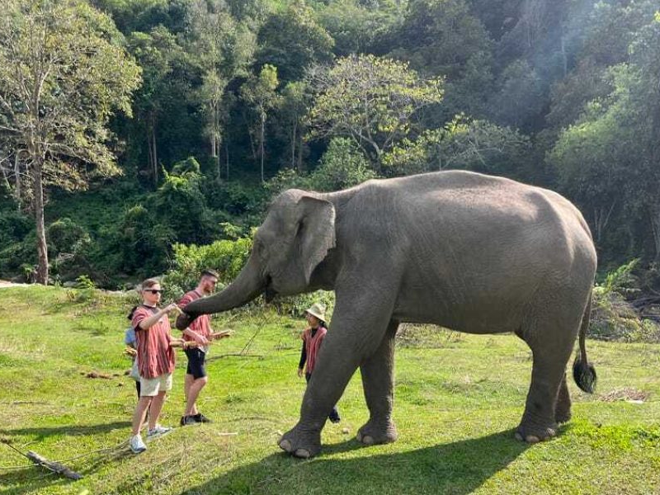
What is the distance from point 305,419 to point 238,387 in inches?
187

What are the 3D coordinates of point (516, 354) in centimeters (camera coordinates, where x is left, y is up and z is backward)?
(-373, -213, -1233)

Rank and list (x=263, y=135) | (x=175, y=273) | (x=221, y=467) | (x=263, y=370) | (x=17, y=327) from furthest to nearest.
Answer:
(x=263, y=135) > (x=175, y=273) > (x=17, y=327) > (x=263, y=370) > (x=221, y=467)

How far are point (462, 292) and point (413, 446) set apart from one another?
1500 millimetres

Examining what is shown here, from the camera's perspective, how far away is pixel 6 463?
19.2 ft

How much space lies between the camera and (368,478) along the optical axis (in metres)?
4.82

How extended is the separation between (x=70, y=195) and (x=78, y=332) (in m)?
30.6

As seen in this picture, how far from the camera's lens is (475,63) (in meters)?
41.7

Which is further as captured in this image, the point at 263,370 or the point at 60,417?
the point at 263,370

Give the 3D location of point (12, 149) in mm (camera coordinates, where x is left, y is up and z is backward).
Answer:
(14009, 4318, -27488)

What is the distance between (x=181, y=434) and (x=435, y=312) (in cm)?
271

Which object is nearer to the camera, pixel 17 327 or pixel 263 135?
pixel 17 327

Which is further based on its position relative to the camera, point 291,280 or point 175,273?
point 175,273

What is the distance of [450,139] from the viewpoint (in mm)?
32451

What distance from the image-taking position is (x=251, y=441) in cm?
569

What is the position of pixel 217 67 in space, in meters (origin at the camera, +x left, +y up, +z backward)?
(8.07, 12.91, -44.47)

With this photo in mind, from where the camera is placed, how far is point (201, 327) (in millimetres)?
6726

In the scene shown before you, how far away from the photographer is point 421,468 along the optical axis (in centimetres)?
498

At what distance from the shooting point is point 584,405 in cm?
656

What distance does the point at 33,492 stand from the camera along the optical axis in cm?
505

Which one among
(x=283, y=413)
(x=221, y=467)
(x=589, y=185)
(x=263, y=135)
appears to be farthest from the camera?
(x=263, y=135)

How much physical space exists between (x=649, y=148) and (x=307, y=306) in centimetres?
2007

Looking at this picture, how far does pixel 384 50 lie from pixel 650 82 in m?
26.3
